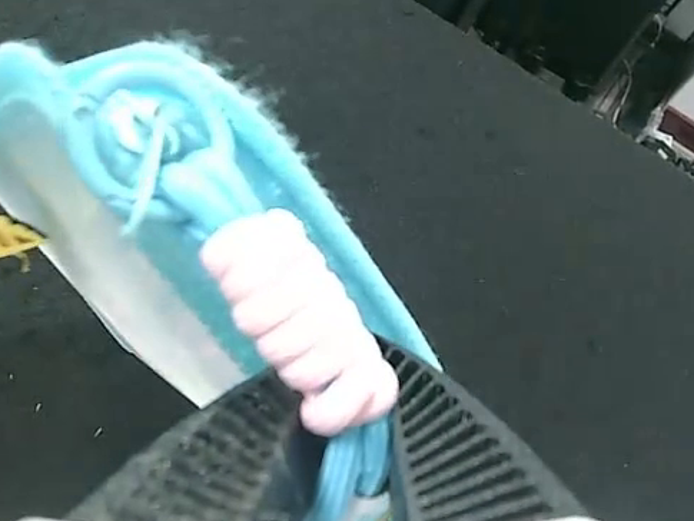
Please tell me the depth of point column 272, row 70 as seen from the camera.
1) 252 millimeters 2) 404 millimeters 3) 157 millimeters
2

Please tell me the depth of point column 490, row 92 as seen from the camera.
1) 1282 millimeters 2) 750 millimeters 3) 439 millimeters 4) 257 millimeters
3

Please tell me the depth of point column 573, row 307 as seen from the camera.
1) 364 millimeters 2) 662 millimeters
1

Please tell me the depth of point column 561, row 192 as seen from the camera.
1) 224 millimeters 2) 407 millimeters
2

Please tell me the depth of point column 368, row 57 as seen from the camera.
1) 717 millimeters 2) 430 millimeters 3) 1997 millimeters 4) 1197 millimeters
2

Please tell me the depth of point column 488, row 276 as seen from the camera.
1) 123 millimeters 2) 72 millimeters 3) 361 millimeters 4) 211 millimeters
3

